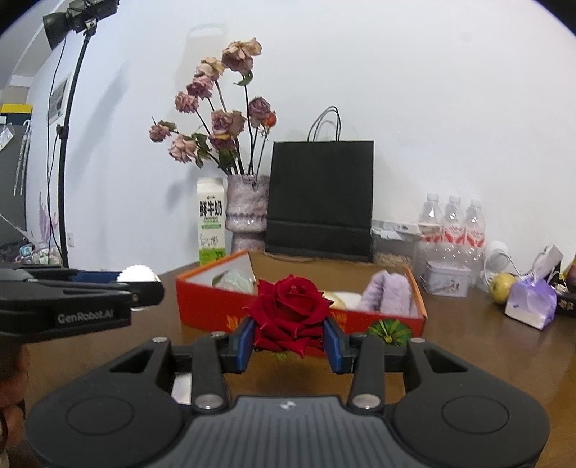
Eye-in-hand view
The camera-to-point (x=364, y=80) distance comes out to 602 mm.
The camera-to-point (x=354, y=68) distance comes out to 602 mm.
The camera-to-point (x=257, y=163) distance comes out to 748 mm.
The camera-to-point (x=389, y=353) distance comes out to 91 mm.
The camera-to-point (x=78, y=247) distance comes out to 1198 mm.
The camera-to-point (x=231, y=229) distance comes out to 683 mm.
